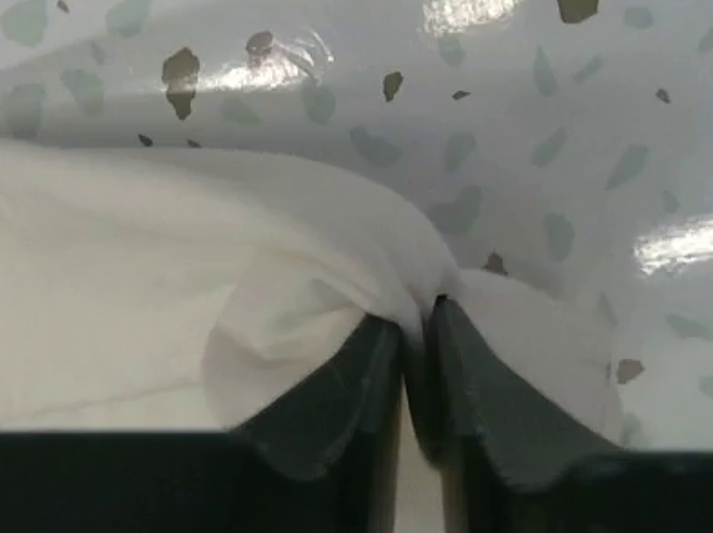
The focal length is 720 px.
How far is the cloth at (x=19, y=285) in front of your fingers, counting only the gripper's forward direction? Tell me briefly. 2.8 inches forward.
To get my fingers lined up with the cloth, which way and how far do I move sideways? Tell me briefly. Around 6.0 inches to the left.
